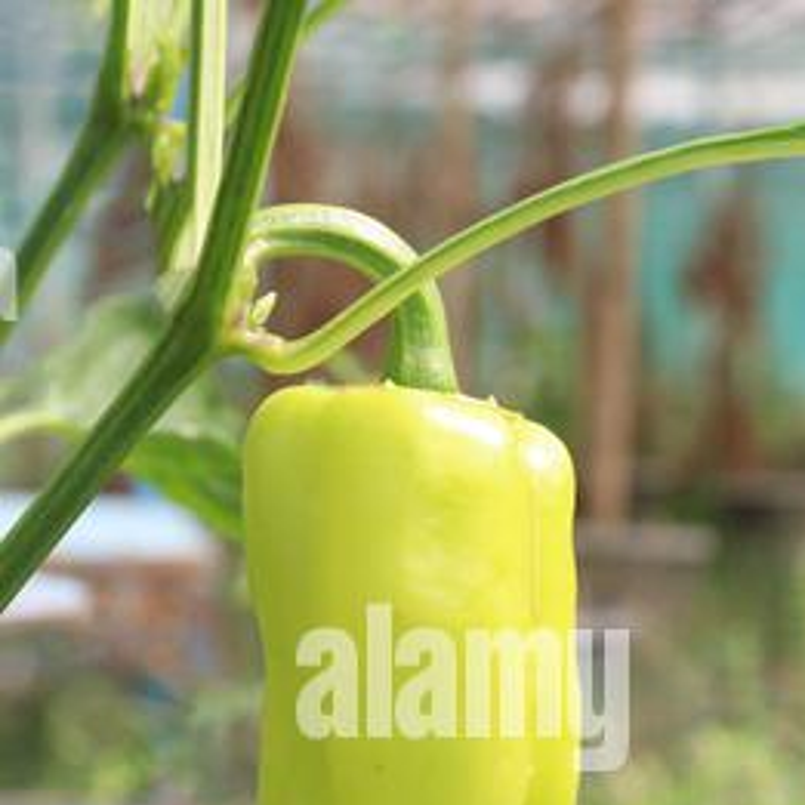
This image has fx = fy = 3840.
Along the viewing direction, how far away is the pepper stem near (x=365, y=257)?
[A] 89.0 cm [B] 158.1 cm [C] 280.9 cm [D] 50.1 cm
D
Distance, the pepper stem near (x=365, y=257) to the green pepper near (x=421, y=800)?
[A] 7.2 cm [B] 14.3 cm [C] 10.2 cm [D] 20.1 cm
A
